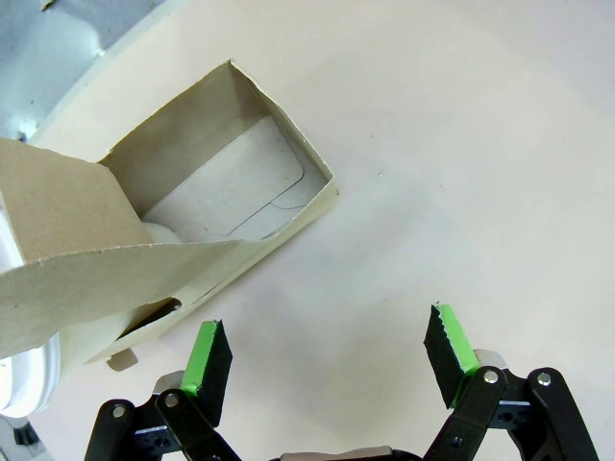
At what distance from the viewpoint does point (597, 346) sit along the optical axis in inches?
8.06

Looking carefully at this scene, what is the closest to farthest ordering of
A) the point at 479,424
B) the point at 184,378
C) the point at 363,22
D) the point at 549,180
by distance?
the point at 479,424
the point at 184,378
the point at 549,180
the point at 363,22

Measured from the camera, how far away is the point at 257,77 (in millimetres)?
260

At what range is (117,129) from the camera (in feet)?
0.91

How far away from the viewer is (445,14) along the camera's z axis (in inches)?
9.43

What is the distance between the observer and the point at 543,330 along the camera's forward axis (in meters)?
0.21

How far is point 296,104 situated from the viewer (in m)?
0.25

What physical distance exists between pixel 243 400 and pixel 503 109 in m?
0.30

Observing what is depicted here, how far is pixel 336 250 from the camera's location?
0.24 metres

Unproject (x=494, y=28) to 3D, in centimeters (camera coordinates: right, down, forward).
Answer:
(16.2, -17.9, 23.2)

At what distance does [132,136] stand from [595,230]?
33.2 cm

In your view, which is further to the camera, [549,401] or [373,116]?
[373,116]

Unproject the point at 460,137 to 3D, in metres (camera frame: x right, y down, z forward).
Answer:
(0.113, -0.072, 0.233)

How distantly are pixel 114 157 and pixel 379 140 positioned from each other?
17.7 cm

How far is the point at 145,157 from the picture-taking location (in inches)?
7.68

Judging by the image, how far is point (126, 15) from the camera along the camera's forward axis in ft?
0.94

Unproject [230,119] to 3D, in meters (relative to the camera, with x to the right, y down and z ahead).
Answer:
(-0.052, -0.079, 0.224)

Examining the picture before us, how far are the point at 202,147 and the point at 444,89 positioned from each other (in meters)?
0.19

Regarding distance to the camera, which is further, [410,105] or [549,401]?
[410,105]

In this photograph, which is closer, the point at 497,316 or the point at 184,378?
the point at 184,378

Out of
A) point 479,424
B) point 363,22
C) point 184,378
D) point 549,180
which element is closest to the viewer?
point 479,424

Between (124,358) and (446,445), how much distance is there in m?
0.28
